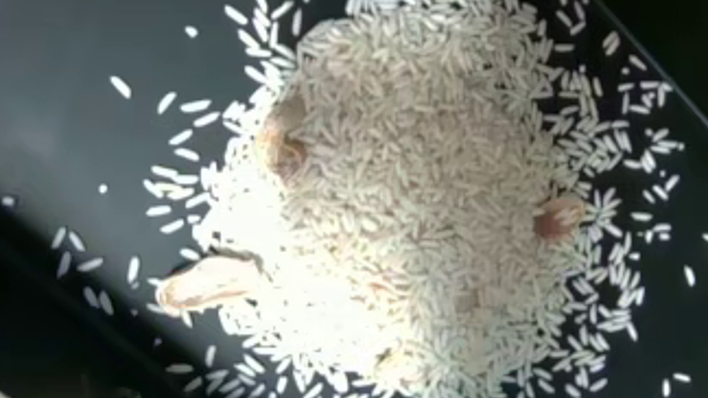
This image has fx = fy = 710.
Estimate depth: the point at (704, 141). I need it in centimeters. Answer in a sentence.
I'd say 21.6 centimeters.
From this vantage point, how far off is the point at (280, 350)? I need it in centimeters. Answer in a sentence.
I'd estimate 21.1 centimeters.
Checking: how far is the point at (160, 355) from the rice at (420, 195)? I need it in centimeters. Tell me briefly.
Around 8.5 centimeters.
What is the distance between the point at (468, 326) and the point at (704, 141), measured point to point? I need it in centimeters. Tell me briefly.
Best guess: 9.7 centimeters.
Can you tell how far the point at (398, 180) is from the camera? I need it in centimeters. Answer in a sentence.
I'd say 20.8 centimeters.
